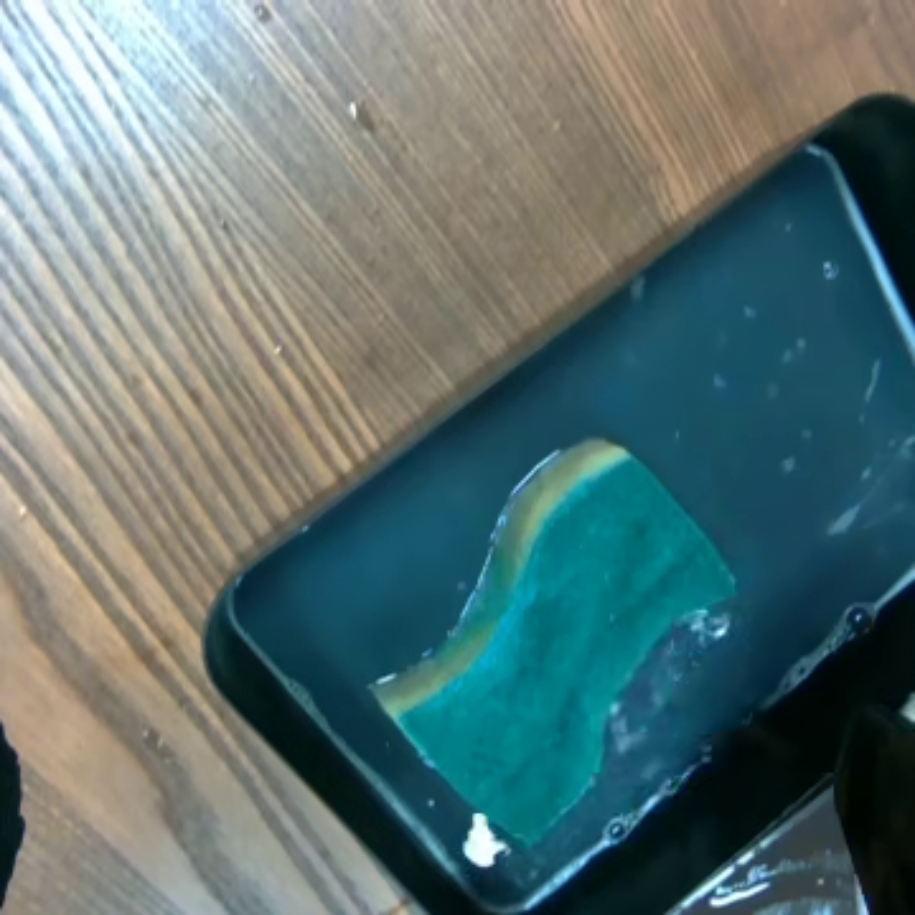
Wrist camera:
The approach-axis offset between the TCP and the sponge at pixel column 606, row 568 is 149 mm.
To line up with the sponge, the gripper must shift right.
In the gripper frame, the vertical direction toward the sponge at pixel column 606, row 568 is down.
